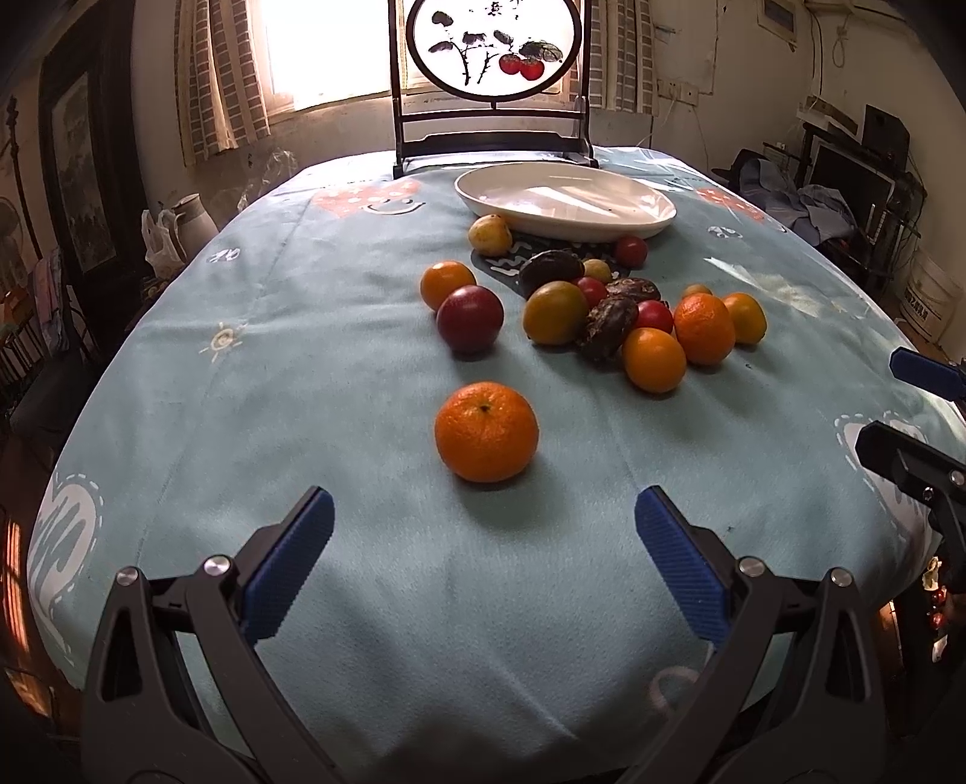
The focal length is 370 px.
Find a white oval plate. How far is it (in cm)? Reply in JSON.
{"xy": [551, 199], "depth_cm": 41.6}
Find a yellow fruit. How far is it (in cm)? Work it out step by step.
Location: (555, 314)
Edges: (523, 313), (587, 313)
Apparent size = 587 - 523 = 64 px
Actual size ≈ 3.8 cm
Depth = focal length · actual size / apparent size = 370 · 3.8 / 64 = 22.0 cm
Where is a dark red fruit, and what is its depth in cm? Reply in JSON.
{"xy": [632, 249], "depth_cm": 29.5}
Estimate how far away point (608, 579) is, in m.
0.12
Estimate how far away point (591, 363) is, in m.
0.21
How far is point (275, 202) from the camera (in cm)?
45.6
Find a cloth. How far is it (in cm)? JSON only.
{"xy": [464, 632], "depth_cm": 11.2}
